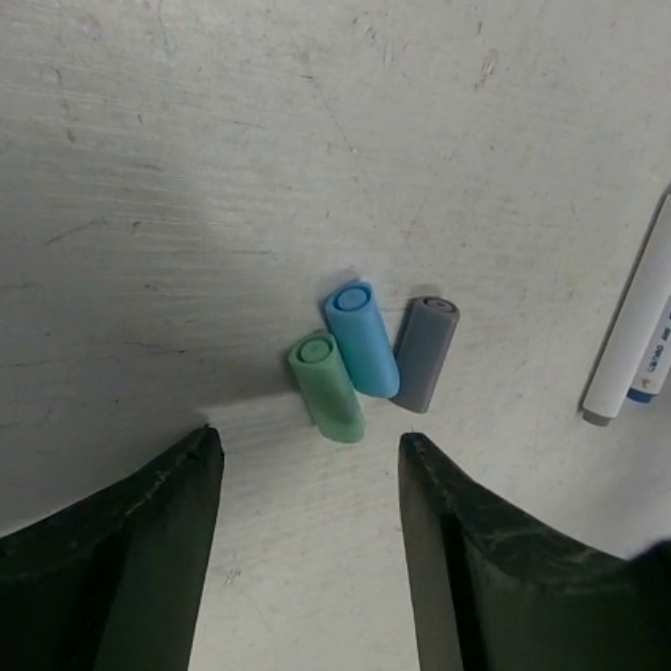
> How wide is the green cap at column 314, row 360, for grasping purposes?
0.012 m or so.
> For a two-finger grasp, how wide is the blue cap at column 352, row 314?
I'd put it at 0.012 m.
